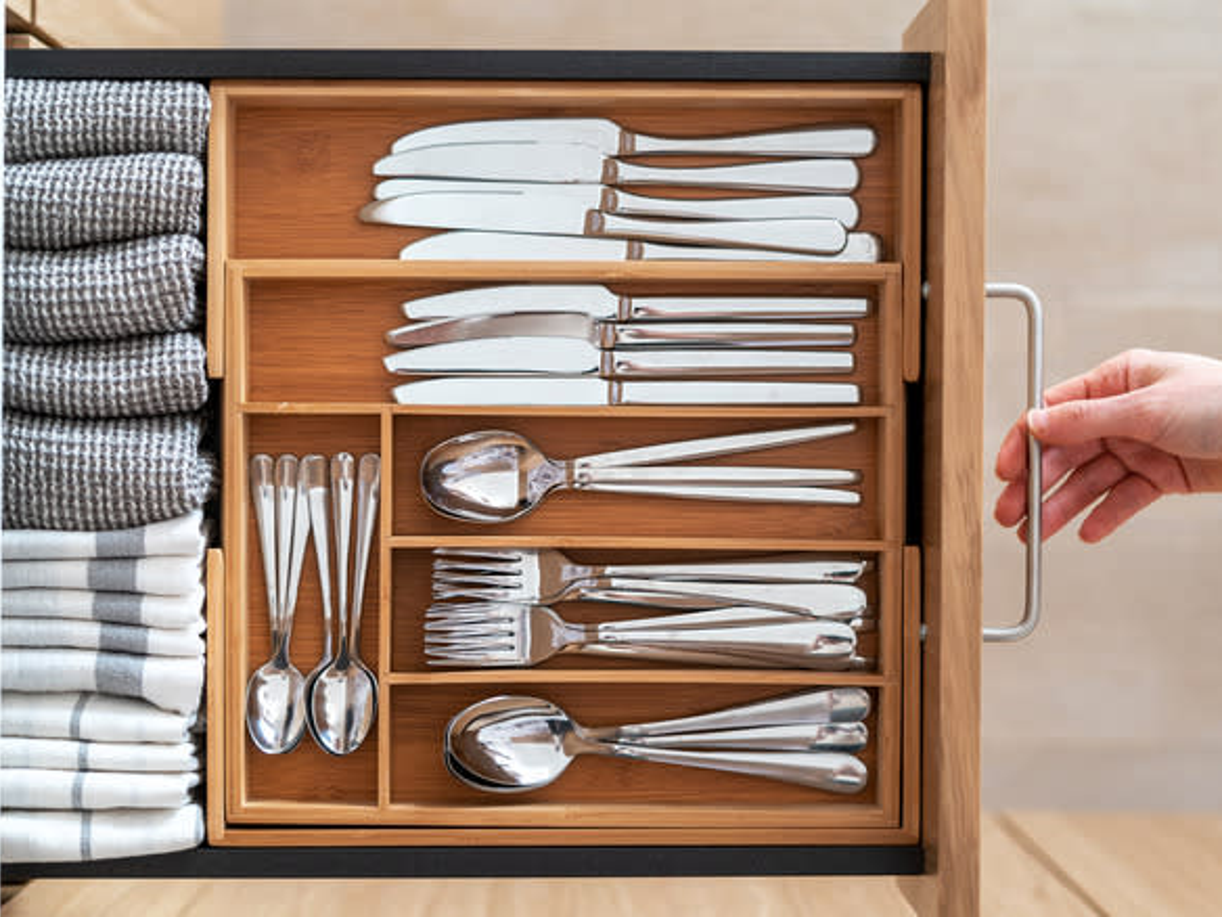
The gray knit towel seen at (103,470) sits 69.9 cm from the camera.
From the viewpoint of this photo, the fork seen at (635,637) is 72.2 cm away.
The straight-line distance between the fork seen at (635,637) and the dinner knife seen at (649,143) is 23.6 cm.
The point at (718,564) appears at a camera distance of 73.3 cm.
